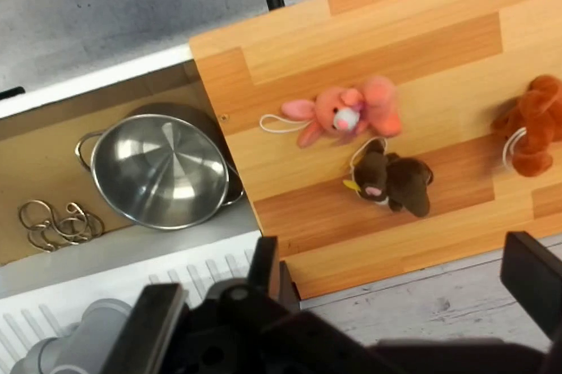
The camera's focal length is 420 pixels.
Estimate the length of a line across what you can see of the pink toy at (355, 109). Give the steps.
Actual size ≈ 7.9 cm
Opposite edges: (293, 119), (396, 104)
Apparent size = √((396 − 293)² + (119 − 104)²) = 104 px
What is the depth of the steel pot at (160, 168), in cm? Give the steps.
Actual size ≈ 11.6 cm
Opposite edges: (103, 197), (216, 144)
Apparent size = √((216 − 103)² + (197 − 144)²) = 125 px
Depth = focal length × actual size ÷ apparent size = 420 × 11.6 ÷ 125 = 39.0 cm
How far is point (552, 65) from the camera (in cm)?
31.7
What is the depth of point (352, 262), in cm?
37.6
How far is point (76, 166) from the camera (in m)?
0.42
